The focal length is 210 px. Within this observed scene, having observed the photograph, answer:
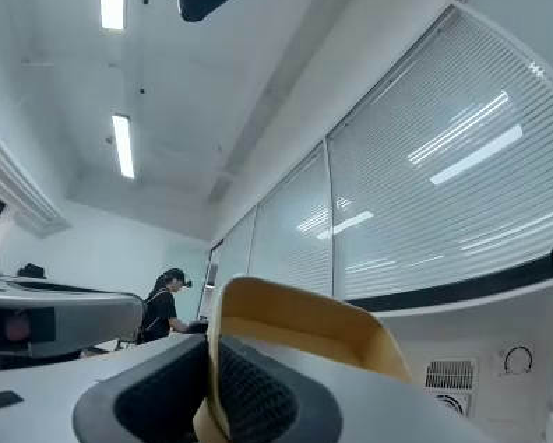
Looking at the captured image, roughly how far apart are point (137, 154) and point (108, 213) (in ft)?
4.201

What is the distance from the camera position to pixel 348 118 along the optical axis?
1275 mm

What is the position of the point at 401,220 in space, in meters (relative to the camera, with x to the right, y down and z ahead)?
(0.481, -0.009, 0.808)

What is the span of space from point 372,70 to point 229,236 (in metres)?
2.404

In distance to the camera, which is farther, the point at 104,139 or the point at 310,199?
the point at 104,139

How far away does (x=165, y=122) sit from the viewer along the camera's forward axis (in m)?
2.479

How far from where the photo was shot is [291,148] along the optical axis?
6.251 feet

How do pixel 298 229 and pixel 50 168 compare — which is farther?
pixel 50 168

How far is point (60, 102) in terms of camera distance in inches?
69.98

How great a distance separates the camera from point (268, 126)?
2.678 metres

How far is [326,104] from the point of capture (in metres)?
1.553

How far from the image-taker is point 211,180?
3.519 m

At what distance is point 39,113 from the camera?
1.552 meters

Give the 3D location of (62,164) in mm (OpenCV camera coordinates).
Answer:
(-3588, -1098, 2394)

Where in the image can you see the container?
(302, 322)

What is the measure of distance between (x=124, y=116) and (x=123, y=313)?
8.169ft

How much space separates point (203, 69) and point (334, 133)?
1.623 meters

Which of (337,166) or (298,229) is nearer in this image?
(337,166)
